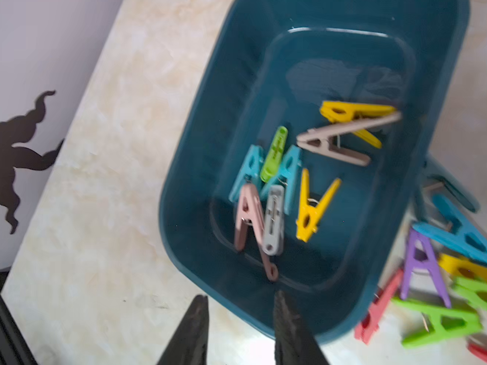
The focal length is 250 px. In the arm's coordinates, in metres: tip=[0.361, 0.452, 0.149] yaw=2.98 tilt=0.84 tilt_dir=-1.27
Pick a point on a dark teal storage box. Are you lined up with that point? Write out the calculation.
Dark teal storage box: pixel (336, 12)
Where the gripper would land, going straight down: (312, 276)
Offset right in the image ≈ 0.040 m
Offset up in the image ≈ 0.205 m
Image right, in the arm's axes = (cos(yaw), sin(yaw)) = (cos(2.98), sin(2.98)) = (-0.987, 0.161)
Image up, in the arm's axes = (-sin(yaw), cos(yaw)) = (-0.161, -0.987)
Move = offset right * image right + offset up * image up = 0.040 * (-0.987, 0.161) + 0.205 * (-0.161, -0.987) = (-0.072, -0.196) m
Target = tip + move = (0.361, 0.452) + (-0.072, -0.196) = (0.289, 0.256) m
Distance to move = sqrt((-0.072)^2 + (-0.196)^2) = 0.209 m
Lined up (within 0.02 m)? 0.209 >= 0.02, so no
